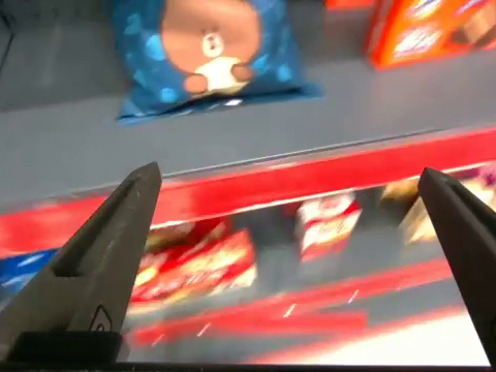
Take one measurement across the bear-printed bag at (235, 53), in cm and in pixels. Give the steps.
Physical size ≈ 17.1 cm
Edge pixels: (125, 61), (298, 50)
Size in pixels = √((298 − 125)² + (61 − 50)²) = 173 px
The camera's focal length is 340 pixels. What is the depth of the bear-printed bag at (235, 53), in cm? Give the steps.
Distance from the camera = focal length × physical size ÷ size in pixels = 340 × 17.1 ÷ 173 = 33.6 cm
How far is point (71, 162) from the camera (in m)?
0.32
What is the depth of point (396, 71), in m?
0.41
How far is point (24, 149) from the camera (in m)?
0.33
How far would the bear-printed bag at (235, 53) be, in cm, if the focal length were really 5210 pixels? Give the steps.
Distance from the camera = focal length × physical size ÷ size in pixels = 5210 × 17.1 ÷ 173 = 515.0 cm
